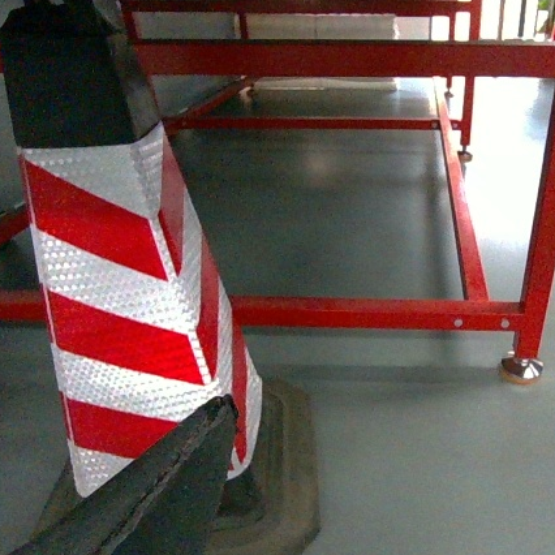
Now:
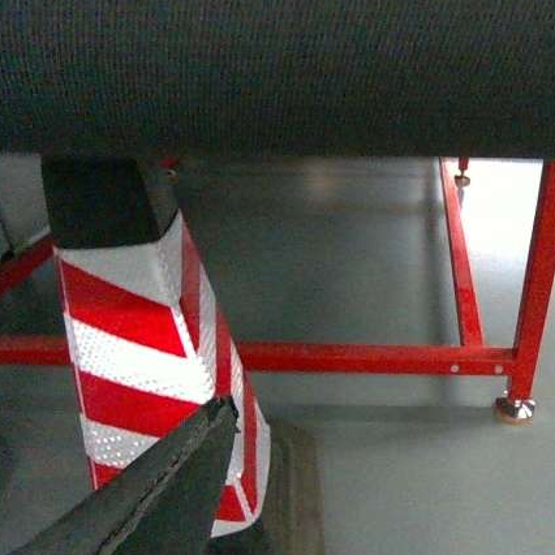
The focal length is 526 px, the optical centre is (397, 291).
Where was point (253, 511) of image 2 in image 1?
[242, 460]
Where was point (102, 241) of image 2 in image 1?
[71, 140]
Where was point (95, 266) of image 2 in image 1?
[64, 168]
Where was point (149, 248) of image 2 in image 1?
[124, 150]
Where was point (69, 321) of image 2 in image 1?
[36, 234]
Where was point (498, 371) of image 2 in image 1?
[504, 326]
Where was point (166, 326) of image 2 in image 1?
[143, 242]
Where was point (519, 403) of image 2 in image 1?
[526, 362]
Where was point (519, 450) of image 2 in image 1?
[524, 409]
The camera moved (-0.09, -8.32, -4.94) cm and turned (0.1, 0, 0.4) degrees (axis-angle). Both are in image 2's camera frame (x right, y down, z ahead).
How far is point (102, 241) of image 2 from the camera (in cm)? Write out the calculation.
Same point in image 1: (71, 140)
Lens distortion: small
With the camera's turn undone = (71, 140) rotated by (-0.1, 0, -0.4) degrees = (70, 143)
Shift in y = 143 - 241 = -98 px
Pixels from centre = 143 - 291 = -148 px
Depth = (focal length * move down - pixels from centre * move ahead) / shift = (526 * (-8.32) - (-148) * (-4.94)) / (-98) = (-4376.32 - 731.12) / (-98) = -5107.44 / (-98) = 52.1 cm
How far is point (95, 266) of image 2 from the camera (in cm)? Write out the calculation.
Same point in image 1: (64, 168)
Lens distortion: small
With the camera's turn undone = (64, 168) rotated by (-0.1, 0, -0.4) degrees = (63, 171)
Shift in y = 171 - 266 = -95 px
Pixels from centre = 171 - 291 = -120 px
Depth = (focal length * move down - pixels from centre * move ahead) / shift = (526 * (-8.32) - (-120) * (-4.94)) / (-95) = (-4376.32 - 592.8) / (-95) = -4969.12 / (-95) = 52.3 cm
